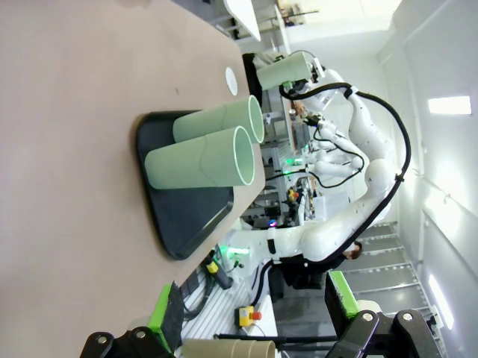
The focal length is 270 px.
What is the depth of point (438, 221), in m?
3.019
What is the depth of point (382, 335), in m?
0.079
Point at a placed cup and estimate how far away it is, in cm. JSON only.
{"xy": [243, 112], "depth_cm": 43.6}
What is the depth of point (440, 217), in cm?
295.7
